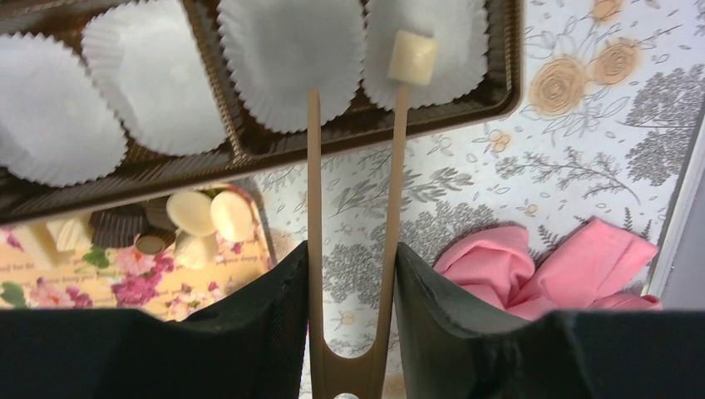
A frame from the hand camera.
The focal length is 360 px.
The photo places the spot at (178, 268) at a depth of 0.280 m.
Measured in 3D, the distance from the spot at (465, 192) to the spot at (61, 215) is 0.262 m.
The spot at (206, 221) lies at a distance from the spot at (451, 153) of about 0.181 m.
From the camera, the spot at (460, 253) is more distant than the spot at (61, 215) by 0.084 m.
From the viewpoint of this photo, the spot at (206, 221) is 0.250 m away.
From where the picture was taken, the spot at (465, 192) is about 0.276 m away.
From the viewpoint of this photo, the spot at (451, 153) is 0.262 m away.
